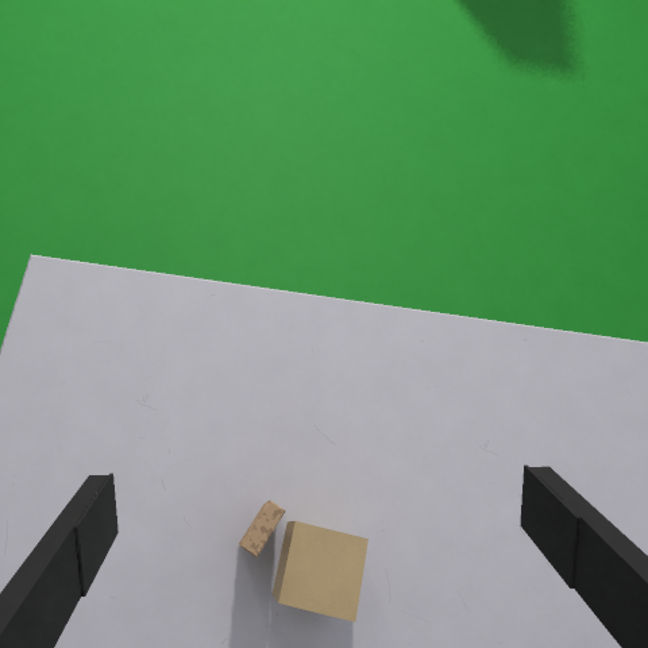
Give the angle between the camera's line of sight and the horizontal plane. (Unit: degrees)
approx. 67°

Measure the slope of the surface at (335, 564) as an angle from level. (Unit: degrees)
approx. 0°

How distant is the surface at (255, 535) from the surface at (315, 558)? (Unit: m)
approx. 0.04 m

